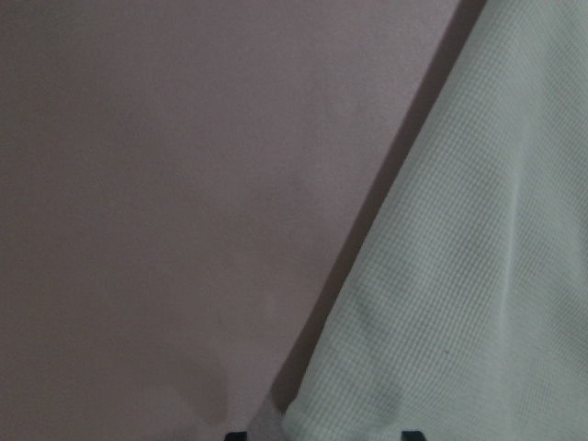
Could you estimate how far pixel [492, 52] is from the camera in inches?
6.8

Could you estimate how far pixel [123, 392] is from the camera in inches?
6.0

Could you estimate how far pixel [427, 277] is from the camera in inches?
6.7

